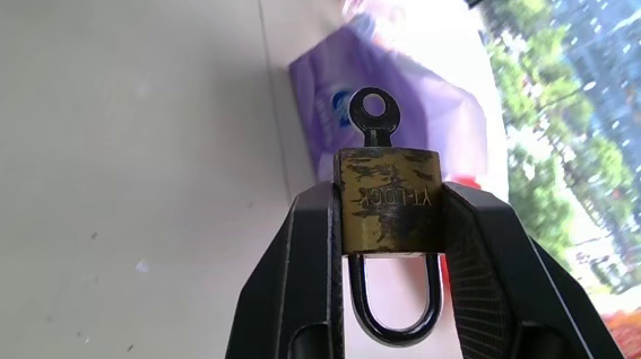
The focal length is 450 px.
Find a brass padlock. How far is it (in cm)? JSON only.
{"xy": [390, 186], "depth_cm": 9.8}
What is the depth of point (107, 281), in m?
0.158
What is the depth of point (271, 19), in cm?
31.0
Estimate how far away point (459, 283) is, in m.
0.084
